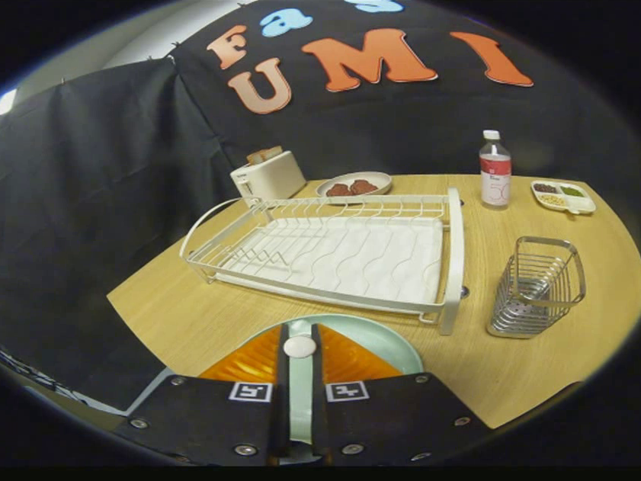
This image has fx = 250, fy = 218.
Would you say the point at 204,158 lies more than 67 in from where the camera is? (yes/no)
No.
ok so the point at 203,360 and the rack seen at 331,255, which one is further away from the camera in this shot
rack seen at 331,255
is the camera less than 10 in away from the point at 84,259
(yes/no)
No.
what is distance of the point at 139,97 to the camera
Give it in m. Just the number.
0.688
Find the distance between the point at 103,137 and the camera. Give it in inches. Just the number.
24.3
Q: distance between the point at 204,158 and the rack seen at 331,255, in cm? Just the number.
87.7
